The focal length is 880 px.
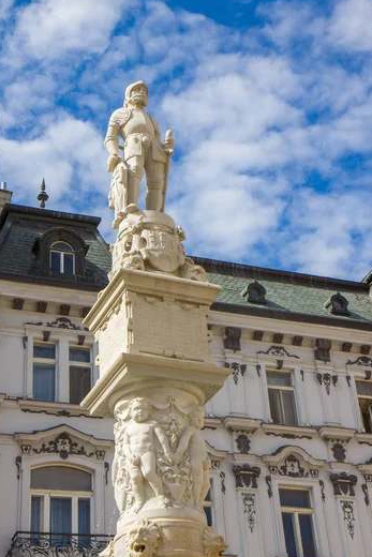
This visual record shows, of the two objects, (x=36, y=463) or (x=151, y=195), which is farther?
(x=36, y=463)

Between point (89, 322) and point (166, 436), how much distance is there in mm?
2327

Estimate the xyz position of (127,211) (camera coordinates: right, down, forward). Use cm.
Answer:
(-68, -78, 1026)

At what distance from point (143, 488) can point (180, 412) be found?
885 mm

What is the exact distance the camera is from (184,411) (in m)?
8.88

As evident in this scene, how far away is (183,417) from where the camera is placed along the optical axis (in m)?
8.87

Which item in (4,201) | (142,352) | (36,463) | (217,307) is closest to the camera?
(142,352)

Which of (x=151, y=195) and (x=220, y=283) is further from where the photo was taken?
(x=220, y=283)

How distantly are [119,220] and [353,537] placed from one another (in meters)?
13.9

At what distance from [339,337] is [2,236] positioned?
954cm

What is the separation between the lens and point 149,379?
886 cm

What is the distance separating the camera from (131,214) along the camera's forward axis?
33.4ft

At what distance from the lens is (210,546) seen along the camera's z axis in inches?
321

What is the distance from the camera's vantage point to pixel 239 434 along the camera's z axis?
21.7m

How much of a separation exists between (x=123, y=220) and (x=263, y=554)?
12535 millimetres

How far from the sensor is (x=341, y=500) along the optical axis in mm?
21758

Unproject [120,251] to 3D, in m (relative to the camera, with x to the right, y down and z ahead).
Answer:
(-0.74, -0.31, 9.95)

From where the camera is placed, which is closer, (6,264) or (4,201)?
(6,264)

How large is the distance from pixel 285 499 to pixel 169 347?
44.2ft

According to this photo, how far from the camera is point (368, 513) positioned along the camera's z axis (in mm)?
21844

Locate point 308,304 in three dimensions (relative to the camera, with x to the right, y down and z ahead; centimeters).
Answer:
(357, 77, 2579)

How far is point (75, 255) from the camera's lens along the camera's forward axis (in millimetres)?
23307

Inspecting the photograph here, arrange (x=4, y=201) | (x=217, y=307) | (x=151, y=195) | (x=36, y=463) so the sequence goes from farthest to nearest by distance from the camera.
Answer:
1. (x=4, y=201)
2. (x=217, y=307)
3. (x=36, y=463)
4. (x=151, y=195)
